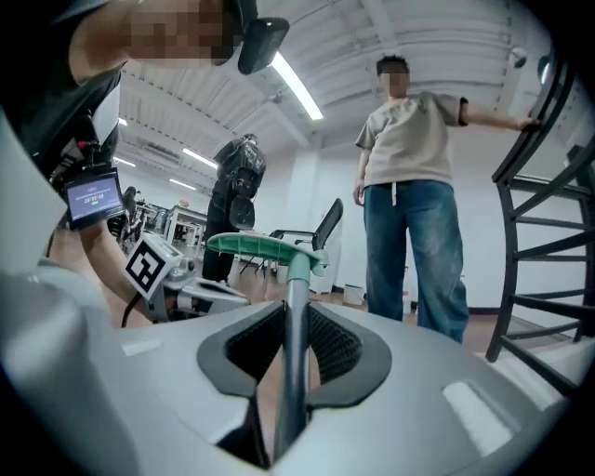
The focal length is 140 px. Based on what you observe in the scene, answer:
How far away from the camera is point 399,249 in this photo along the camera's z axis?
0.51 m

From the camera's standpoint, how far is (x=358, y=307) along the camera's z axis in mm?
1310

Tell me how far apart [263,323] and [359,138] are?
1035mm

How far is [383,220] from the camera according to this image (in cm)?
52.0

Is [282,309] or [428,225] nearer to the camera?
[282,309]

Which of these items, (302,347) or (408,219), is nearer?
(302,347)

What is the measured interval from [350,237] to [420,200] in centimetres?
151.4

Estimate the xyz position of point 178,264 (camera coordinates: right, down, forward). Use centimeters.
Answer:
(-20.2, 4.9, 19.3)

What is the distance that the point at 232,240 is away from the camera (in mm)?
132

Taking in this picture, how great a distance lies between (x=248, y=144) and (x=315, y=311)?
1446 millimetres

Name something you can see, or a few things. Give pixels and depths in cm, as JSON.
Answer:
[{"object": "dustpan", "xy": [265, 245], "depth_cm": 13.4}]

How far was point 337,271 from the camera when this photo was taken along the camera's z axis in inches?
73.86

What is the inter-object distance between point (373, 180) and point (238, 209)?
3.122 ft

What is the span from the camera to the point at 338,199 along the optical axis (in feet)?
3.41

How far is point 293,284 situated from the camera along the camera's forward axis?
4.54 inches

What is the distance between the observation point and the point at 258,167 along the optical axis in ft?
4.05

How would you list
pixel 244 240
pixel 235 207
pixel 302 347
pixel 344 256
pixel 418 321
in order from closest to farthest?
pixel 302 347, pixel 244 240, pixel 418 321, pixel 235 207, pixel 344 256

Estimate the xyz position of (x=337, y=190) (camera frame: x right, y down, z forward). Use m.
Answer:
(0.626, -0.731, 2.162)
